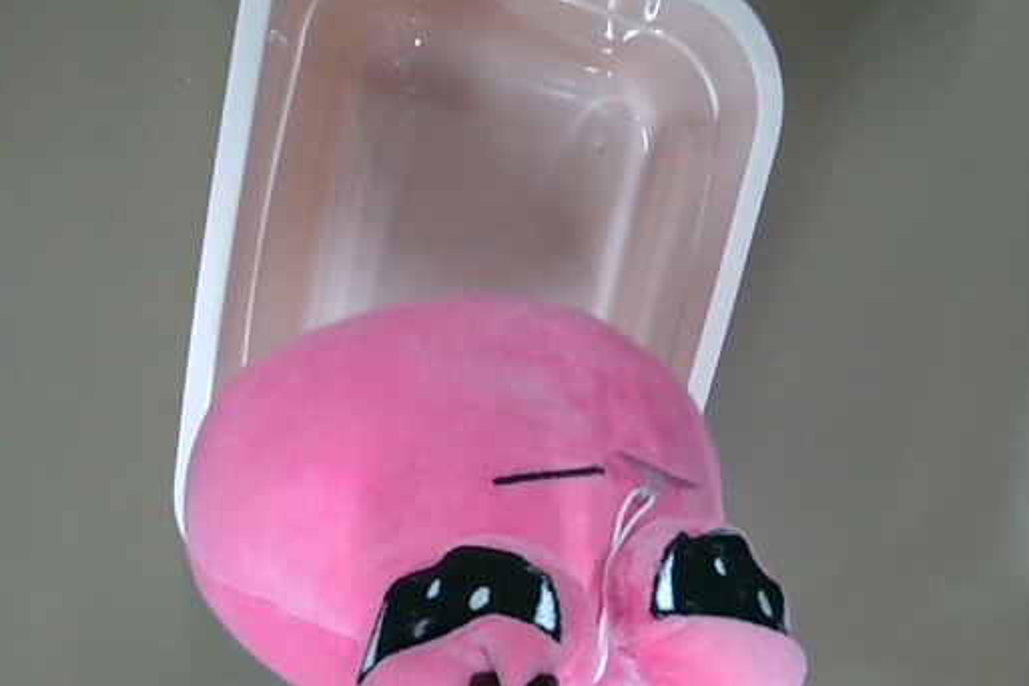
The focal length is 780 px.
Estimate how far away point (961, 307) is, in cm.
53.1
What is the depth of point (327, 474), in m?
0.22
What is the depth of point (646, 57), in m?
0.41
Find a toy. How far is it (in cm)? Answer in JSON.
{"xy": [450, 490], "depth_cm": 21.2}
